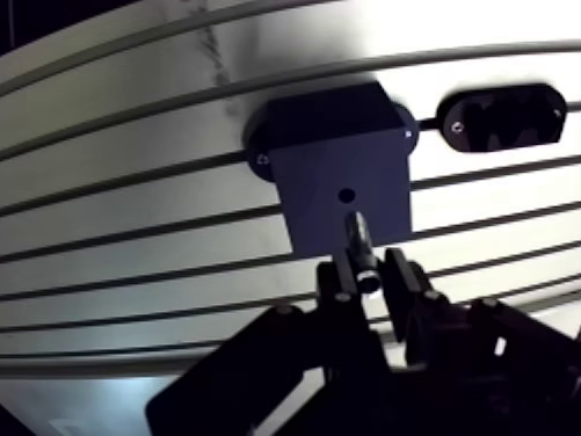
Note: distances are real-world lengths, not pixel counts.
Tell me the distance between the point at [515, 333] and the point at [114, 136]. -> 27.9 cm
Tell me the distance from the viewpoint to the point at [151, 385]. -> 46.4 cm
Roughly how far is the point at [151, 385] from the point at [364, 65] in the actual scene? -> 40.2 cm
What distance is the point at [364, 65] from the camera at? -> 27.9 cm
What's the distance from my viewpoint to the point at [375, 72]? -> 27.5 cm
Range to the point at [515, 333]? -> 11.5 cm
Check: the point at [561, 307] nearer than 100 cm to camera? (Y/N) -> Y
